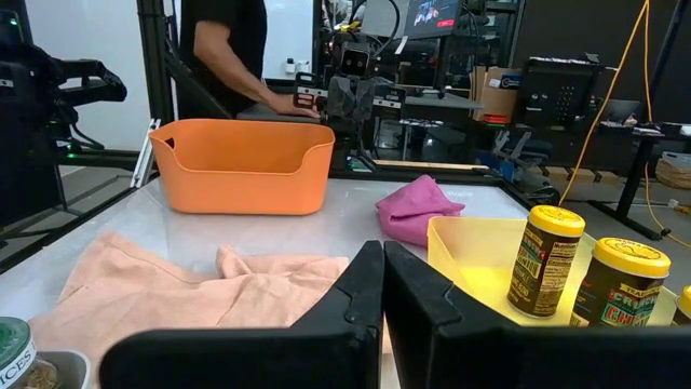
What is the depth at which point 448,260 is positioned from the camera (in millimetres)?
376

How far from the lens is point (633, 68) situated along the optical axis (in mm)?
2870

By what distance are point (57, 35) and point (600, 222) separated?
4.700m

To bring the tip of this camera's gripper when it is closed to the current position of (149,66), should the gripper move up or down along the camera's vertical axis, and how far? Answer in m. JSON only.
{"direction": "up", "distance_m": 0.263}

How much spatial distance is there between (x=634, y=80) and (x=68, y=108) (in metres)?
3.715

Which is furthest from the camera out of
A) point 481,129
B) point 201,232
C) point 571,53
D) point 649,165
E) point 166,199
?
point 649,165

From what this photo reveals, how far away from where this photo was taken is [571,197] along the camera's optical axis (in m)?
3.379

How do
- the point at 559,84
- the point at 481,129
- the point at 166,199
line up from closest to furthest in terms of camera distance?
the point at 166,199
the point at 559,84
the point at 481,129

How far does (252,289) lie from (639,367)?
0.319m

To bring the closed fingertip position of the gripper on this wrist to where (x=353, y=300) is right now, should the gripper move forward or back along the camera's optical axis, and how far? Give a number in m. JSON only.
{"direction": "back", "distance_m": 0.042}

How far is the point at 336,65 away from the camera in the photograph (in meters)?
0.614

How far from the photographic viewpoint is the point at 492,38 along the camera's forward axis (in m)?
3.360

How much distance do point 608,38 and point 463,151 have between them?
185.7 cm

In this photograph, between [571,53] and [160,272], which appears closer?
[160,272]

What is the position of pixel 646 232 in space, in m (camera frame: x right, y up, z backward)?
(2.263, -0.290, -2.670)

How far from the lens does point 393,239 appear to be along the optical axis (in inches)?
20.03

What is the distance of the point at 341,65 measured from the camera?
577 millimetres

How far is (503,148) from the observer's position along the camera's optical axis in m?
2.996

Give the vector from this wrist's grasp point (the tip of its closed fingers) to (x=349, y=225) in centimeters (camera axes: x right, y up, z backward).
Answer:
(-1.5, -2.8, -43.3)

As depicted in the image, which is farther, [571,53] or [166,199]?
[571,53]

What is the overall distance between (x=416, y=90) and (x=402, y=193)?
733 mm

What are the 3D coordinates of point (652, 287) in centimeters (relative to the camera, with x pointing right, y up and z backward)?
(23.1, -7.1, -26.6)

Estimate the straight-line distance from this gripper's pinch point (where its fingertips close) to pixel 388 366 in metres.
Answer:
0.223

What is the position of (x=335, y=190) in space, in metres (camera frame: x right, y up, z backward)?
(-0.033, 0.009, -0.682)

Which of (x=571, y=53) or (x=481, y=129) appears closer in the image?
(x=481, y=129)

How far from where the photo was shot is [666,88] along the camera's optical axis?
2.988 m

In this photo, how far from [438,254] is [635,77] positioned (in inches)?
137.99
